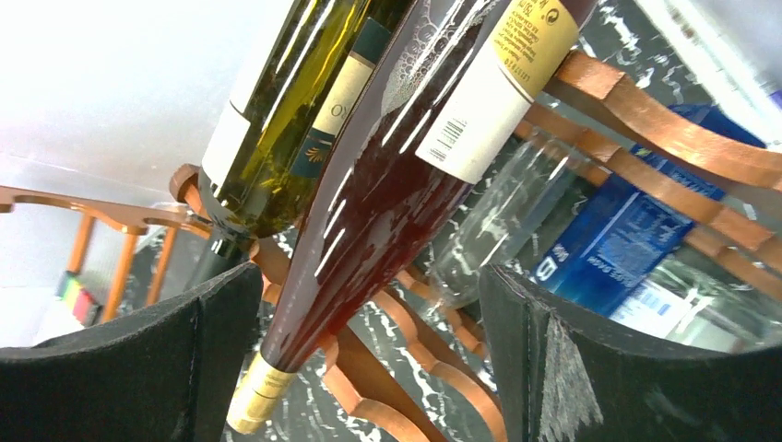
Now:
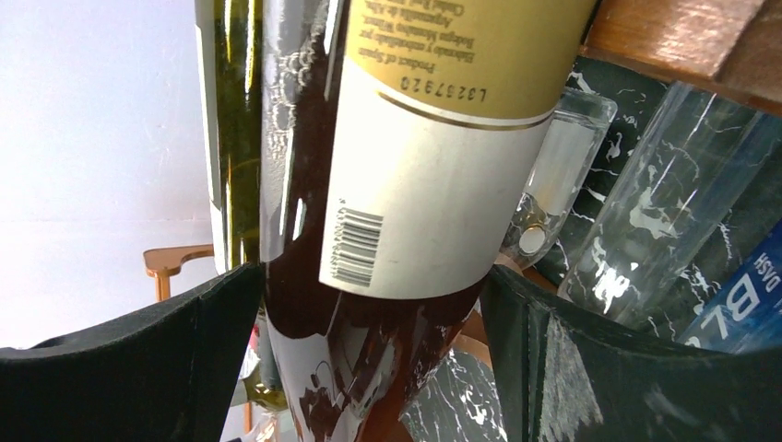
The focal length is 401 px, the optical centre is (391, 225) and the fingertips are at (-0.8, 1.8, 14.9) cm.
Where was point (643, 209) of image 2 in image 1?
[491, 219]
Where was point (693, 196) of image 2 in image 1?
[522, 214]
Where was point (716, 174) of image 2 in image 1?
[535, 202]
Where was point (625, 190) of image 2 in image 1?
[482, 205]
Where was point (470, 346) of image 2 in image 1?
[381, 299]
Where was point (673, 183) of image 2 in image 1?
[511, 204]
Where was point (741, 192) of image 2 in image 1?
[547, 215]
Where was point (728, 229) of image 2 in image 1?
[537, 237]
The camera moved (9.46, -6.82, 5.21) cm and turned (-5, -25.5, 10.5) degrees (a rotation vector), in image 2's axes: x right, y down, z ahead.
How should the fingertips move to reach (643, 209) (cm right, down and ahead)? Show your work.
Same point in image 1: (491, 219)
Lens distortion: small
With the camera's turn undone = (491, 219) rotated by (5, 25.5, -10.5) degrees = (715, 135)
Disparity in y = 135 - 209 = -74 px
Pixels from centre = 135 - 225 = -90 px
Depth = (focal length * move down - pixels from centre * move ahead) / disparity = (401 * (-6.82) - (-90) * 5.21) / (-74) = (-2734.82 - (-468.9)) / (-74) = -2265.92 / (-74) = 30.6 cm
Right of the camera = (x - centre x) * depth / focal length = (643 - 391) * 30.6 / 401 = 19.2 cm
Down from the camera = (y - centre y) * depth / focal length = (209 - 225) * 30.6 / 401 = -1.2 cm
From the fingertips = (right, down, depth) - fingertips = (19.2, -1.2, 30.6) - (-0.8, 1.8, 14.9) = (20.0, -3.0, 15.7) cm
Between the fingers? no
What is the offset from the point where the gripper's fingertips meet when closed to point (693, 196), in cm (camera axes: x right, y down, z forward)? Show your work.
Same point in image 1: (522, 214)
Lens distortion: small
With the camera's turn undone = (522, 214) rotated by (5, 25.5, -10.5) degrees = (764, 118)
Disparity in y = 118 - 196 = -78 px
Pixels from centre = 118 - 225 = -107 px
Depth = (focal length * move down - pixels from centre * move ahead) / disparity = (401 * (-6.82) - (-107) * 5.21) / (-78) = (-2734.82 - (-557.47)) / (-78) = -2177.35 / (-78) = 27.9 cm
Right of the camera ≈ 21.3 cm
Down from the camera ≈ -2.0 cm
From the fingertips = (right, down, depth) - fingertips = (21.3, -2.0, 27.9) - (-0.8, 1.8, 14.9) = (22.1, -3.8, 13.0) cm
Between the fingers? no
